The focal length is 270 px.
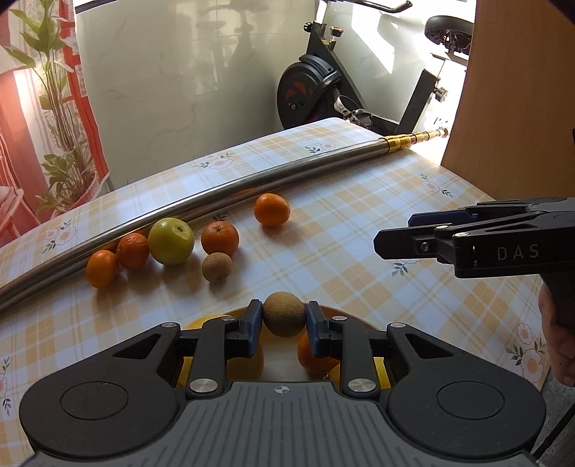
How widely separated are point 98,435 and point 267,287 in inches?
8.23

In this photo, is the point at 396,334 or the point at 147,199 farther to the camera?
the point at 147,199

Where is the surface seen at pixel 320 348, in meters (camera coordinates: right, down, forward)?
(0.015, 0.041, 0.099)

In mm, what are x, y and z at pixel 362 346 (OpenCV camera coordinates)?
(26, 33, 80)

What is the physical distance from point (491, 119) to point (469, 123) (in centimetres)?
4.8

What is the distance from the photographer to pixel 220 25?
980 millimetres

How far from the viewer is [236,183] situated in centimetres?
31.3

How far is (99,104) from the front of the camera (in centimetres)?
88.9

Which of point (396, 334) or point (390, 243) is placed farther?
point (390, 243)

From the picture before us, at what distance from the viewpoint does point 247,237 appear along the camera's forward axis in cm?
28.9

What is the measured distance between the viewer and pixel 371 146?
402 mm

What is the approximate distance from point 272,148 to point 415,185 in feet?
0.806

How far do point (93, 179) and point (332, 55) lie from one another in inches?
43.27

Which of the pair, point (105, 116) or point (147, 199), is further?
point (105, 116)

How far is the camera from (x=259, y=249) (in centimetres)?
27.7

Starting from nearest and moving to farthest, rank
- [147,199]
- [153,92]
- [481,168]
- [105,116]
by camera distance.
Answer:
1. [147,199]
2. [481,168]
3. [105,116]
4. [153,92]

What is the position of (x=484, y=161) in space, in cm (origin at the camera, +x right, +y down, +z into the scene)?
(36.5, -14.7, 36.7)

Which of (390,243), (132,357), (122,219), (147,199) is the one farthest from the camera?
(147,199)

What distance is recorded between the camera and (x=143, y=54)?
2.877 ft

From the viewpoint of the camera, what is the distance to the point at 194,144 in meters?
1.340

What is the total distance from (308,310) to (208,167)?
1.097ft

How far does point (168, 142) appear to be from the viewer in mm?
1238

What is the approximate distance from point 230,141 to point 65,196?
3.217 feet
